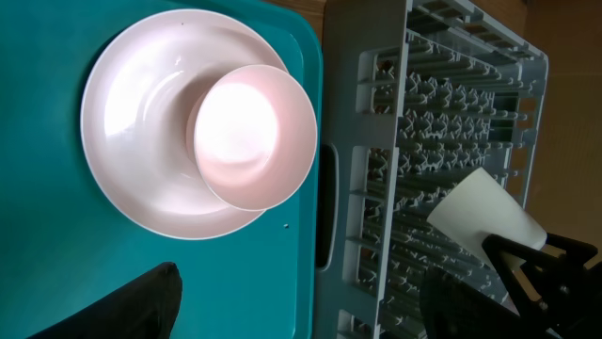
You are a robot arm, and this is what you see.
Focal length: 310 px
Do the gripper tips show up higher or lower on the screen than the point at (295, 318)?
higher
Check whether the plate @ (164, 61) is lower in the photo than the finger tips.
no
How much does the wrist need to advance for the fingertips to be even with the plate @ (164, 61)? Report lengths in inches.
7.1
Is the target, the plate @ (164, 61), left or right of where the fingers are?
left
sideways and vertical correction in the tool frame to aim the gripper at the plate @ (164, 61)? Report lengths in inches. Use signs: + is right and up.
[-4.2, 1.7]
